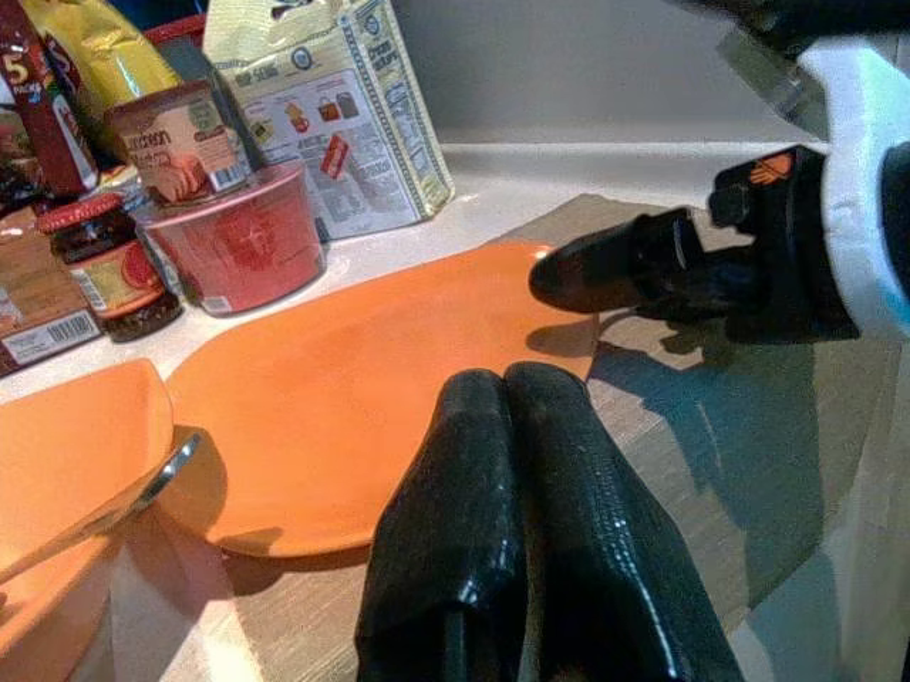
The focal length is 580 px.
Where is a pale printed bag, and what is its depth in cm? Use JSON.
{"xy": [334, 107], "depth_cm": 44.0}
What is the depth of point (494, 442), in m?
0.073
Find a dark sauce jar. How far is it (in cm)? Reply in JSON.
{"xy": [105, 272], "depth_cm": 41.1}
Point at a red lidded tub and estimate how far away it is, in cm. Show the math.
Location: (235, 233)
Opposite edges: (177, 266), (314, 219)
Apparent size = √((314 − 177)² + (266 − 219)²) = 145 px
Actual size ≈ 10.3 cm
Depth = focal length × actual size / apparent size = 580 × 10.3 / 145 = 41.2 cm
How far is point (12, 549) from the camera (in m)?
0.208
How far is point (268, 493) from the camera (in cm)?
22.9
